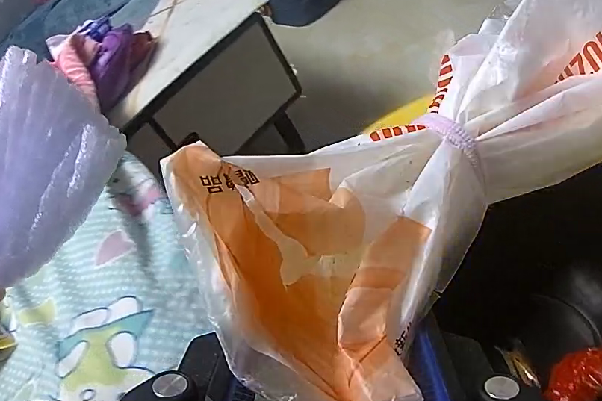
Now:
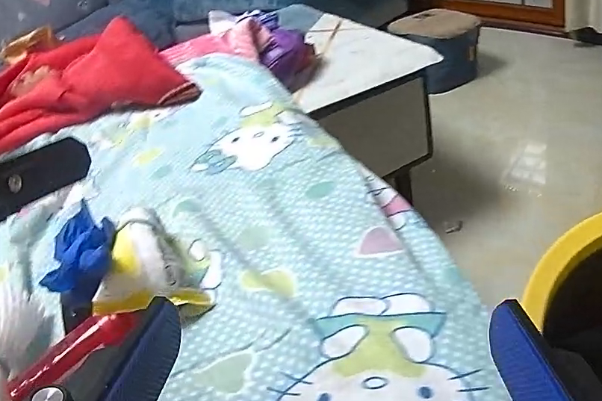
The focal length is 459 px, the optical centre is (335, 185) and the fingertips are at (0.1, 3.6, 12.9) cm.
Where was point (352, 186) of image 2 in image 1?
[104, 194]
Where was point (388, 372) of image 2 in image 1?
[96, 383]
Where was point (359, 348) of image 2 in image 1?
[81, 363]
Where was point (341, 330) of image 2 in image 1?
[72, 348]
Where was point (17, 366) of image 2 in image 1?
out of view
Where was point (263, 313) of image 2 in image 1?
[34, 345]
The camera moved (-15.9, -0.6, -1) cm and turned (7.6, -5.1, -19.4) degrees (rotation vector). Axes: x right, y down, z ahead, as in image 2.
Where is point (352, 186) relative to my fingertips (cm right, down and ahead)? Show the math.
Same point in image 1: (104, 194)
Lens distortion: too large to triangulate
Depth by eye ≈ 33.1 cm
Right of the camera = (x − centre x) × depth / focal length = (352 − 335) × 33.1 / 459 = 1.2 cm
Down from the camera = (y − centre y) × depth / focal length = (186 − 185) × 33.1 / 459 = 0.1 cm
From the fingertips = (right, down, depth) − fingertips = (1.2, 0.1, 33.1) − (0.1, 3.6, 12.9) = (1.1, -3.5, 20.2) cm
Would closing now pinch that exact spot? no
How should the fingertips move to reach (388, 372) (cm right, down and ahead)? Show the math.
Same point in image 1: (96, 383)
Lens distortion: too large to triangulate
Depth by eye ≈ 20.3 cm
Right of the camera ≈ 2.5 cm
Down from the camera ≈ 8.8 cm
From the fingertips = (right, down, depth) − fingertips = (2.5, 8.8, 20.3) − (0.1, 3.6, 12.9) = (2.4, 5.2, 7.4) cm
Would closing now pinch that exact spot? no
